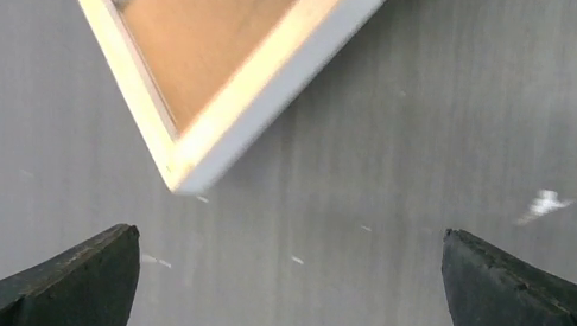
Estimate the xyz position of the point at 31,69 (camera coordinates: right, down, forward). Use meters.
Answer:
(-0.194, -0.071, 0.392)

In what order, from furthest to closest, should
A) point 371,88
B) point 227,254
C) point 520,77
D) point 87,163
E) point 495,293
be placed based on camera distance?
point 87,163, point 227,254, point 371,88, point 520,77, point 495,293

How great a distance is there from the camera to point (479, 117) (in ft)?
0.71

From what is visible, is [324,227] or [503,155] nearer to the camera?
[503,155]

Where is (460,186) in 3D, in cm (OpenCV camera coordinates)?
(7.5, 1.0, 22.2)

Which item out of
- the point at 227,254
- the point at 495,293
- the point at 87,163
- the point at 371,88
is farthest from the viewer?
the point at 87,163

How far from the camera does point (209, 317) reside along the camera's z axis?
0.31 metres

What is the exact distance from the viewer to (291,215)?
27.2 cm

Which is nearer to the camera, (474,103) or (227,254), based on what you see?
(474,103)

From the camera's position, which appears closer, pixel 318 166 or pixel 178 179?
pixel 178 179

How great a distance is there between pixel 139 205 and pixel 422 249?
0.19 metres

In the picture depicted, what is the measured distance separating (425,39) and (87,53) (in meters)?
0.24

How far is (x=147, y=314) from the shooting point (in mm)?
341

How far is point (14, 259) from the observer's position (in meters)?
0.43

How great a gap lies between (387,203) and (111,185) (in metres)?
0.20

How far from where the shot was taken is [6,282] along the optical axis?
10.2cm

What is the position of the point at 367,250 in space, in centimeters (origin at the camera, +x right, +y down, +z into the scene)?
(3.9, 4.3, 24.9)

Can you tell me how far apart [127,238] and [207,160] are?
67 mm

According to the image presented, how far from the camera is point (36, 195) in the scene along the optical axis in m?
0.40

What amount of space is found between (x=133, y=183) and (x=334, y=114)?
15.4 centimetres

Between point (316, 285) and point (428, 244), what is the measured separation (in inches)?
2.59

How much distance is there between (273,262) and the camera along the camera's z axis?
28.1 centimetres

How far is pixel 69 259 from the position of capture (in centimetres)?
11.6
